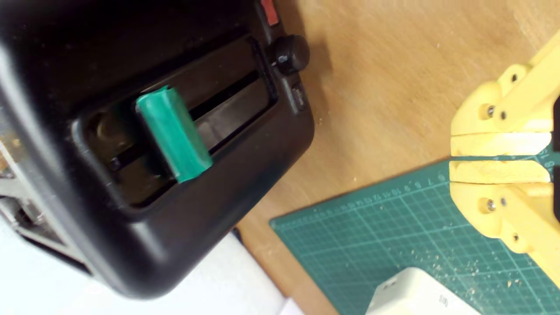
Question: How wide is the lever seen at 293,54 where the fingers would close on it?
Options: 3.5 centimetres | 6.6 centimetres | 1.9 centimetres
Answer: 3.5 centimetres

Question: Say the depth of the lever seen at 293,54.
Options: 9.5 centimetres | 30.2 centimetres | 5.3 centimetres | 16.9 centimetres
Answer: 30.2 centimetres

